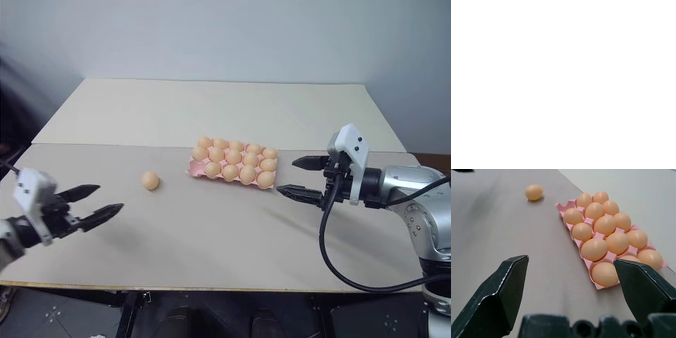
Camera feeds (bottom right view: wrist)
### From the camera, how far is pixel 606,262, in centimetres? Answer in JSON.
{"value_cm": 23.7}

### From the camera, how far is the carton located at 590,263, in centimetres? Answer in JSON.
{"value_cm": 23.3}

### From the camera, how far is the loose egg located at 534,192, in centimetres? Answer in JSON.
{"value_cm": 35.8}

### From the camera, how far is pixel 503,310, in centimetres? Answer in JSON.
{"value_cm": 6.0}

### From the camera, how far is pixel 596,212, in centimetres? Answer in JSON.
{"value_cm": 29.4}

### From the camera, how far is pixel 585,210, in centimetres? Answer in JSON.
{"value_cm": 31.0}

